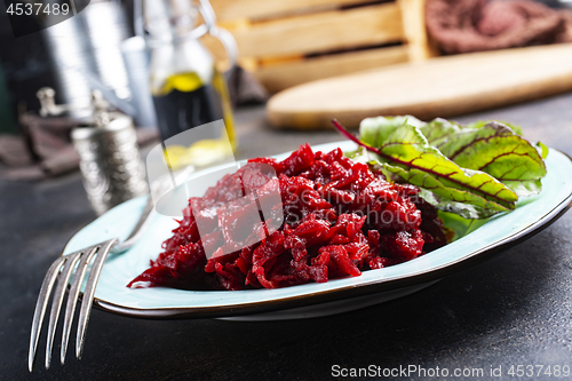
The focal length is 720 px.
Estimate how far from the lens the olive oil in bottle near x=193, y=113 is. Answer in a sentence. In camera coordinates, the olive oil in bottle near x=193, y=113 has a depth of 560 millimetres.
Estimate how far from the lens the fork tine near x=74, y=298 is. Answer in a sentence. In camera coordinates, the fork tine near x=74, y=298 has a depth of 302 millimetres.
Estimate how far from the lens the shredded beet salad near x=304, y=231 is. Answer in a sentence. In camera coordinates, the shredded beet salad near x=304, y=231 has a depth of 303 millimetres.
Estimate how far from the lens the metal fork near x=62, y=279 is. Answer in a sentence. In camera coordinates, the metal fork near x=62, y=279 has a depth of 317 millimetres.
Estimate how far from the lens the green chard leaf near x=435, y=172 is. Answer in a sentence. In camera coordinates, the green chard leaf near x=435, y=172 has a depth of 349 millimetres.
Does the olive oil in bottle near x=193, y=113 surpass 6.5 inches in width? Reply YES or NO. NO
